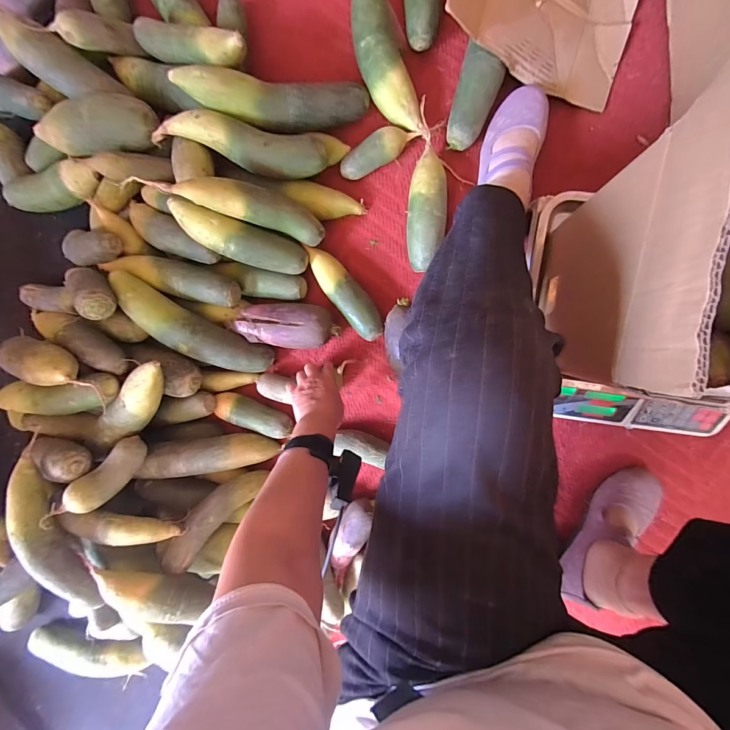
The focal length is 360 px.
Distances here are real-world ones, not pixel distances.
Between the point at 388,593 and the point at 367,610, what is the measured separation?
0.037 m

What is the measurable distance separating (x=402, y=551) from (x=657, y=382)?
20.1cm

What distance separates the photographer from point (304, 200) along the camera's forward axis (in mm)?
561

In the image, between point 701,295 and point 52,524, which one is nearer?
point 701,295

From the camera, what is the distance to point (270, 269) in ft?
1.847

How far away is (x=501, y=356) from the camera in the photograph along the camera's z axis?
215mm

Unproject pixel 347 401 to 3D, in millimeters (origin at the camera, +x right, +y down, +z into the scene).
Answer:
(-32, 68, 659)

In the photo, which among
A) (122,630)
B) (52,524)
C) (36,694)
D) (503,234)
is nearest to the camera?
(503,234)

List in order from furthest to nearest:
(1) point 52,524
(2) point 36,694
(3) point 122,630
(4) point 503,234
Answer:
(2) point 36,694 > (3) point 122,630 > (1) point 52,524 > (4) point 503,234

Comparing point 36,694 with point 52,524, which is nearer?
point 52,524

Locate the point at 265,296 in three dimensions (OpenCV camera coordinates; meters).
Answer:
(-0.171, -0.118, 0.614)

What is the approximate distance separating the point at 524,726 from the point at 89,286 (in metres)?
0.662

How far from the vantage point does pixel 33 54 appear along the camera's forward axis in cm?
53.5

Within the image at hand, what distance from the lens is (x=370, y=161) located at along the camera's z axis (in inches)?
22.51

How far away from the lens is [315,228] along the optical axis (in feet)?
1.839

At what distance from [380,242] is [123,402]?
0.489 meters

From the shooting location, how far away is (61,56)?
0.549 metres

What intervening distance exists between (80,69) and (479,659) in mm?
926

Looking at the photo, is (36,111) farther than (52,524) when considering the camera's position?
Yes

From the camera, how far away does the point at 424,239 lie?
55.6cm

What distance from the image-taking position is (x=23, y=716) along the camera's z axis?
804mm

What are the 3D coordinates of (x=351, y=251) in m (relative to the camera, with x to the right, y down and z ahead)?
(-0.024, -0.199, 0.627)

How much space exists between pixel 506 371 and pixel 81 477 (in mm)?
614
